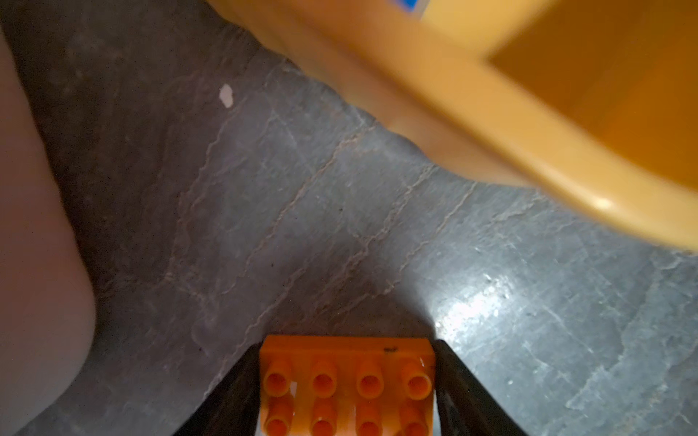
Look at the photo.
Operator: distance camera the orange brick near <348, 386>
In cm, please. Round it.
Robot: Depth: 8 cm.
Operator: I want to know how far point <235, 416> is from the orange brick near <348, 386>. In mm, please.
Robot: That's roughly 36 mm.
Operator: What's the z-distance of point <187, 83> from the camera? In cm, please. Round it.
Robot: Somewhere near 9 cm.
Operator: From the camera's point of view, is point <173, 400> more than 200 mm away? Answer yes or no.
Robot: No.
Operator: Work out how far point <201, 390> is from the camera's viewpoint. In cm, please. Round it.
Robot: 10 cm from the camera.
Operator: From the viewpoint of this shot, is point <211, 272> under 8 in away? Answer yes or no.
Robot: Yes.
